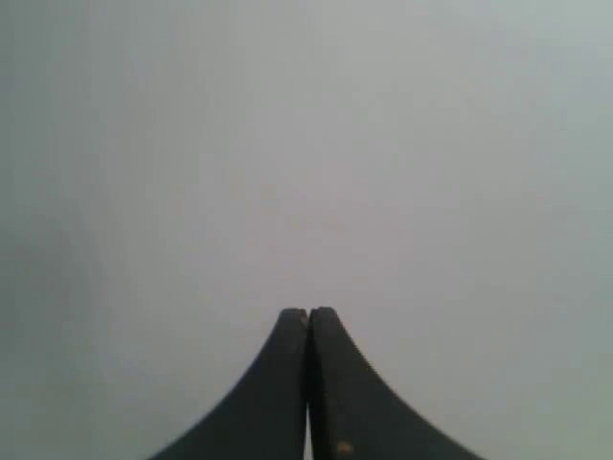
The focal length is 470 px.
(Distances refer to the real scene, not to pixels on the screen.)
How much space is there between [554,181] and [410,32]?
0.560ft

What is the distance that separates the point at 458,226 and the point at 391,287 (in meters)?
0.075

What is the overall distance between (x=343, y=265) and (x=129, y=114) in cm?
20.7

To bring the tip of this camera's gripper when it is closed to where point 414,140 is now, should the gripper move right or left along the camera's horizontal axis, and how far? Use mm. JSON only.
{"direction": "right", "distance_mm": 87}

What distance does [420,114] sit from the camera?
0.386 m

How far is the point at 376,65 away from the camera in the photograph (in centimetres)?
38.3

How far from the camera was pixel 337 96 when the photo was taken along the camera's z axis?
38.1cm

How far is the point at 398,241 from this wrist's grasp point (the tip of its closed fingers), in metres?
0.277

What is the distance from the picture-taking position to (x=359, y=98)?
0.383m

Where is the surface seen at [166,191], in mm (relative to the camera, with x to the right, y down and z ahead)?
(-110, -17, 373)

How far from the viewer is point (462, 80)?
388 mm

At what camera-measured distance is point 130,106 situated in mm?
371

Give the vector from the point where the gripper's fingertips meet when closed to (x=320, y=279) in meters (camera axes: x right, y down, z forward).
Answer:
(0.011, 0.021, 0.262)

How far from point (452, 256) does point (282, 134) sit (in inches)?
6.74

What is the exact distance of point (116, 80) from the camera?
0.369 metres

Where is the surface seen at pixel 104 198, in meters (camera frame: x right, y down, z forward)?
(-0.156, -0.011, 0.370)

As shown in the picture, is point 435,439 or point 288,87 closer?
point 435,439

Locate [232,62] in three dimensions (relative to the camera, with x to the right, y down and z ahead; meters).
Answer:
(-0.058, -0.118, 0.375)

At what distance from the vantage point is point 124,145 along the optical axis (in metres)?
0.371

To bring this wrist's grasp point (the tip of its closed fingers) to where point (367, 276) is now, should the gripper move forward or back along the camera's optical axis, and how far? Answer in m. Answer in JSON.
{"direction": "forward", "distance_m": 0.266}

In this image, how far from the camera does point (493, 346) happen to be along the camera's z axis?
1.291 ft

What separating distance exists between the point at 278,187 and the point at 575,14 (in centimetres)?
28.2

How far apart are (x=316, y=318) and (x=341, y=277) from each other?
278 millimetres

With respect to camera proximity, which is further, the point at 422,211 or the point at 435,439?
the point at 422,211
